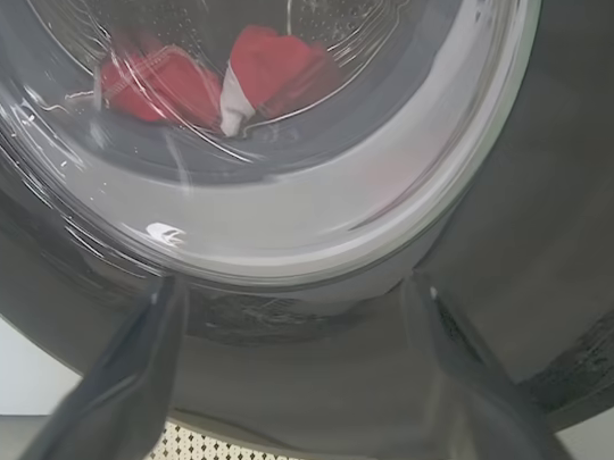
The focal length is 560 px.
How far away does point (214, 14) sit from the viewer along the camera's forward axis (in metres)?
0.436

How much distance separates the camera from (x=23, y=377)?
53.3 centimetres

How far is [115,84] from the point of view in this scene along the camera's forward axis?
17.09 inches

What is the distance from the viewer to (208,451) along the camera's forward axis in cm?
56.7

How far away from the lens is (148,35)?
1.419ft

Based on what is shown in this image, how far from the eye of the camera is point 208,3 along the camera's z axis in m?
0.430

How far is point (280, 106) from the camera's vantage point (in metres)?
0.466

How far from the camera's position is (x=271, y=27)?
44.2 centimetres
